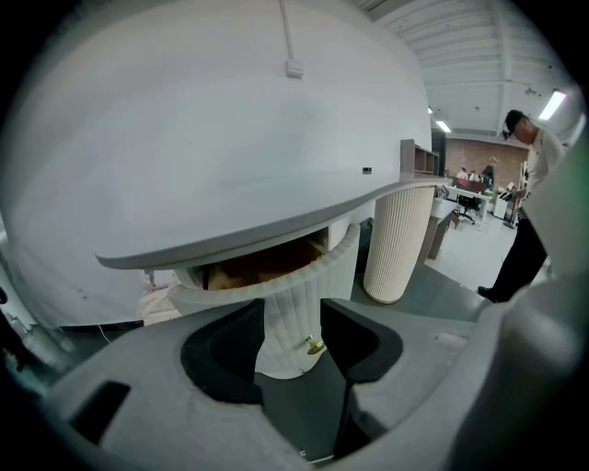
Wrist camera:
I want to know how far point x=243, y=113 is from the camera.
~49.3 cm

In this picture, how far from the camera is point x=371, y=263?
~79.5 cm

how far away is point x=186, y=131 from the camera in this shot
~42.3 cm

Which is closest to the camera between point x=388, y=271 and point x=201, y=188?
point x=201, y=188

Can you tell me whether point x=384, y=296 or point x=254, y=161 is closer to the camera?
point x=254, y=161

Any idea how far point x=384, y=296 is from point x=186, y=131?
~137.7 cm

